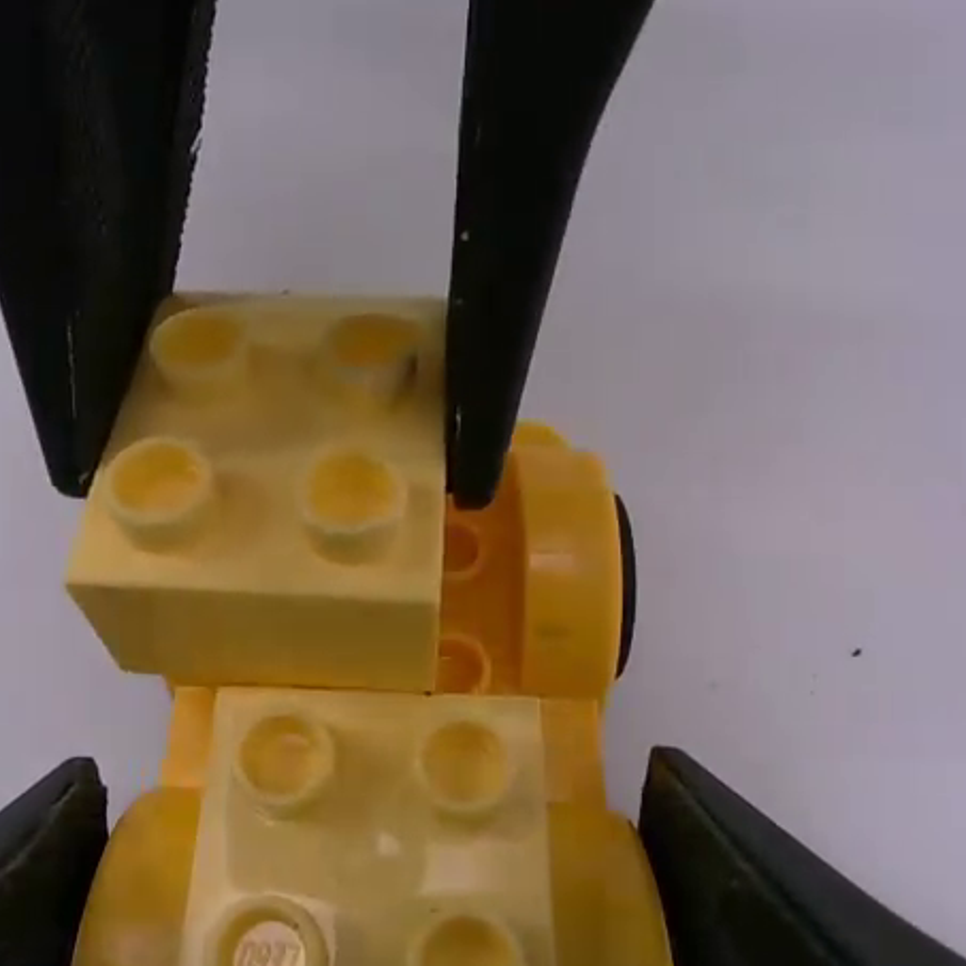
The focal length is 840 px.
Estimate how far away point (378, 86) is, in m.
0.203
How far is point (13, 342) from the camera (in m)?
0.068
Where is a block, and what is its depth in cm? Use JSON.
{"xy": [261, 544], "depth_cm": 7.0}
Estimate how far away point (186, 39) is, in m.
0.088
